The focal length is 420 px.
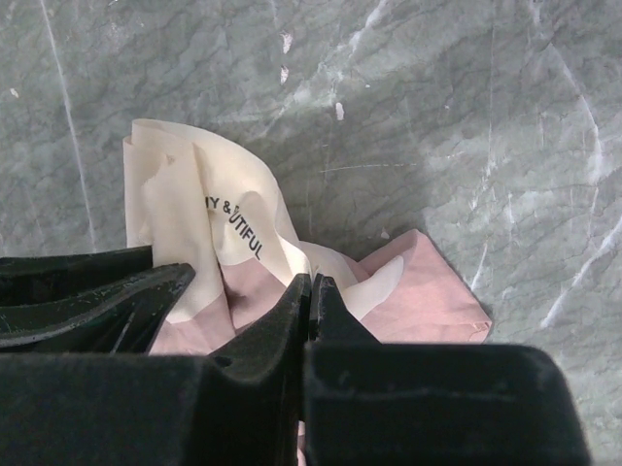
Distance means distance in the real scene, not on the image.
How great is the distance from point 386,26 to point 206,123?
10.2 cm

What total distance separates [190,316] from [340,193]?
112 millimetres

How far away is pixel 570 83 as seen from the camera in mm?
172

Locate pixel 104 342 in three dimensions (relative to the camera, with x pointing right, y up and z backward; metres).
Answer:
(-0.092, -0.049, -0.193)

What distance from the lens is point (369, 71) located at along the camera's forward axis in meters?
0.192

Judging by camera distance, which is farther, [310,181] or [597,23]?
[310,181]

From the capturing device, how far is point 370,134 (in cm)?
20.3

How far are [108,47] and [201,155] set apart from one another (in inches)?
2.84

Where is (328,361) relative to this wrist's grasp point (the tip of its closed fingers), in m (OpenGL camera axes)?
(-0.001, 0.008, 0.115)

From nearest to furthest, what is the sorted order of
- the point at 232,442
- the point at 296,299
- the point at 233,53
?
the point at 232,442, the point at 296,299, the point at 233,53

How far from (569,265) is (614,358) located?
63 millimetres

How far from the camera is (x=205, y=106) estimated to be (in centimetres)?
21.9

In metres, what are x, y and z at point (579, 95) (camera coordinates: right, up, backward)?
(0.115, 0.059, -0.173)

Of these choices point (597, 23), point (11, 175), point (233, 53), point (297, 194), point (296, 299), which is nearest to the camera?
point (296, 299)

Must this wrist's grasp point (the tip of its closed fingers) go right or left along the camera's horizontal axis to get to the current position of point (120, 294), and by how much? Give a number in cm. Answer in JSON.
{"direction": "left", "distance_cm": 8.9}

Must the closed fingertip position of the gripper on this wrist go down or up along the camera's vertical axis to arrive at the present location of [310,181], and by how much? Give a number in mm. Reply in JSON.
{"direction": "up", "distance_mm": 45}

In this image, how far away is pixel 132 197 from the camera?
232 millimetres

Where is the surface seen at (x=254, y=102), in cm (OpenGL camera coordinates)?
(-2.8, 6.5, -21.2)

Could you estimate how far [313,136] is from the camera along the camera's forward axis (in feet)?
0.692

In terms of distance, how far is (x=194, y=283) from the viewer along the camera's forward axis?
9.40 inches

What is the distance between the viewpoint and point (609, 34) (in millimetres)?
162

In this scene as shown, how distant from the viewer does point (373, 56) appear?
0.189m

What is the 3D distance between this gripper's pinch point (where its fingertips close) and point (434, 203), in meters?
0.090

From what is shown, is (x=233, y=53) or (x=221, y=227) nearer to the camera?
(x=233, y=53)

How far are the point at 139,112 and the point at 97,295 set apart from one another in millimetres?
101

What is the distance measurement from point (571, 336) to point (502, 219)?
0.257 feet

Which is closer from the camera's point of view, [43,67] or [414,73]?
[414,73]
